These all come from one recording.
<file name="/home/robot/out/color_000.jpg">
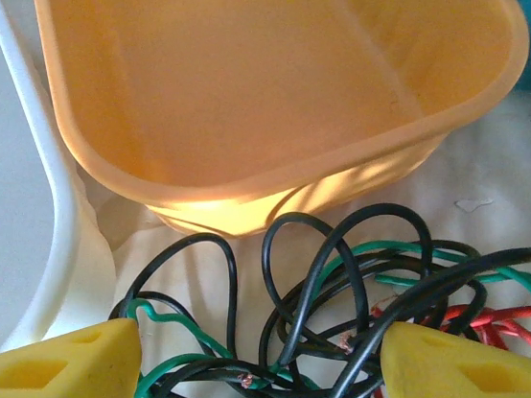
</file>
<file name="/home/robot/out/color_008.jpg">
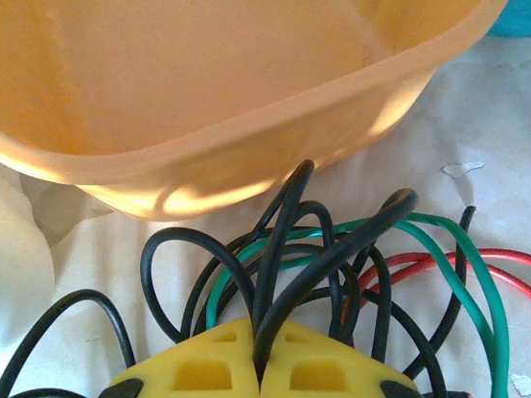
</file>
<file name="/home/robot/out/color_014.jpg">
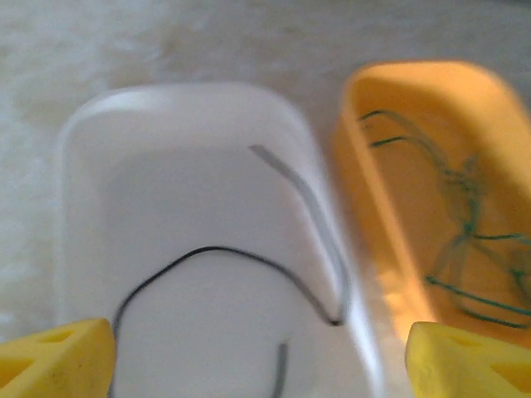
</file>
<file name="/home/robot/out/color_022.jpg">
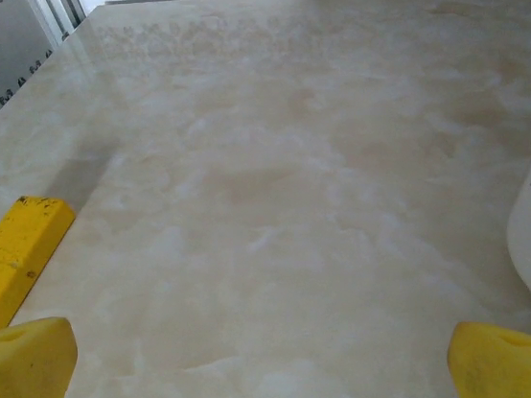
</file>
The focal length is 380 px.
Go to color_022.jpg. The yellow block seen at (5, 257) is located 150 mm from the end effector's fingertips.
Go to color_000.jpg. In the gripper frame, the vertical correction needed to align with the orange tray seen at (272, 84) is 40 mm up.
